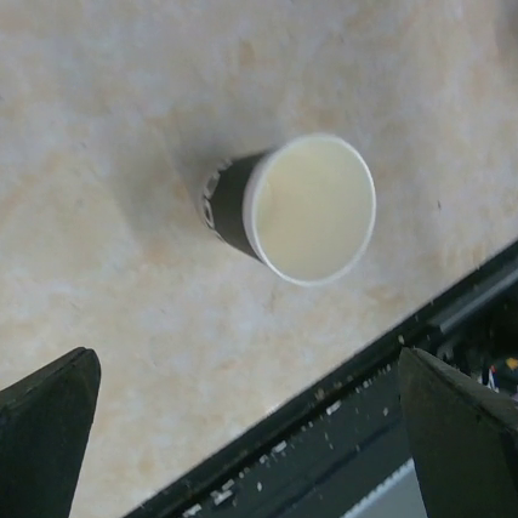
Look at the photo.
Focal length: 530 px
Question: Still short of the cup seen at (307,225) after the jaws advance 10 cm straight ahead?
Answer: yep

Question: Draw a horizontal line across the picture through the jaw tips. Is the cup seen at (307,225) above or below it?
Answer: above

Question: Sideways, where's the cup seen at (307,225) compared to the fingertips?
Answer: right by 4.1 cm

